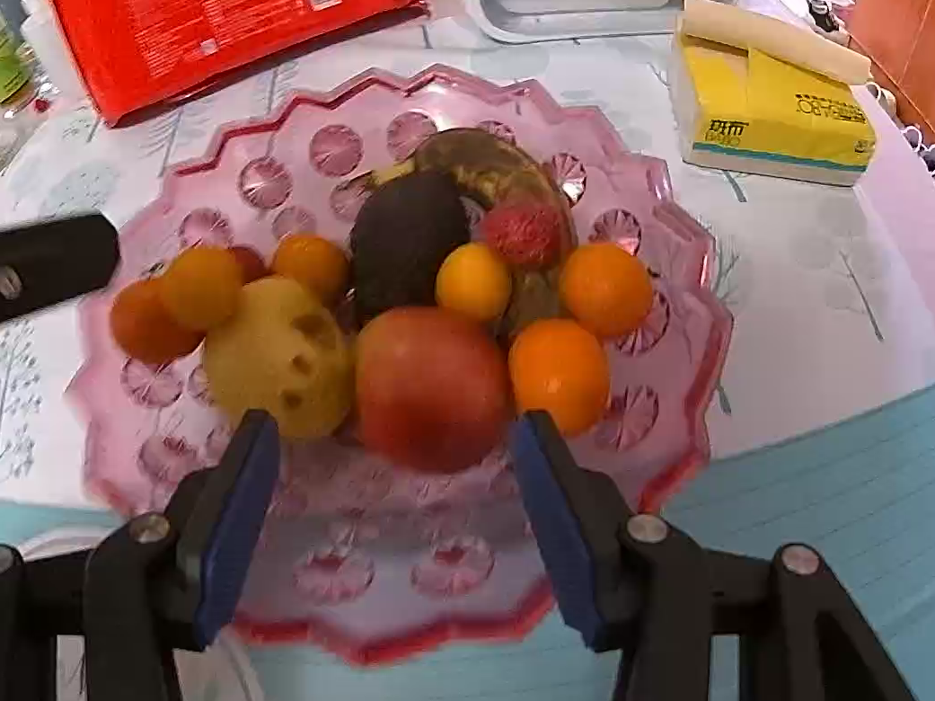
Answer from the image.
**Where should a robot be, right or left of the yellow pear, to pull it away from the side edge of the picture it's nearest?**
right

**In a vertically flipped version of this photo, is the yellow tissue box at pixel x=771, y=110 on the left or right?**
right

**If motion from the yellow pear's position to the red apple's position continued one more equal step, would it end up to the right or left of the red apple?**
right

**For the yellow tissue box at pixel x=771, y=110 to come early in a sideways sweep across the picture, which side should the sweep start on, right or left?**
right

